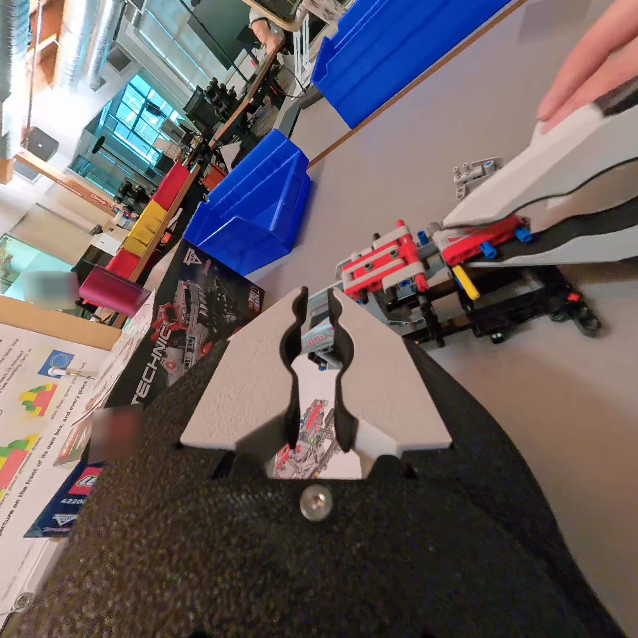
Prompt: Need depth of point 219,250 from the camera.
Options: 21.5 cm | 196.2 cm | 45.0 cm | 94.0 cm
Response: 45.0 cm

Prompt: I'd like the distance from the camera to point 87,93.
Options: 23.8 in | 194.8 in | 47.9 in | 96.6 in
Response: 194.8 in

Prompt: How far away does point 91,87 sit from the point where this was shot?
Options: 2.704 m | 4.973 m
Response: 4.973 m

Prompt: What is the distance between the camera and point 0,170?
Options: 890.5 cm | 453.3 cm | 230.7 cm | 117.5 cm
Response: 453.3 cm

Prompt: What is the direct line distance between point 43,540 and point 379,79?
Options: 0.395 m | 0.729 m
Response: 0.729 m

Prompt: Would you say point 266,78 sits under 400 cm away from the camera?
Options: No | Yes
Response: Yes

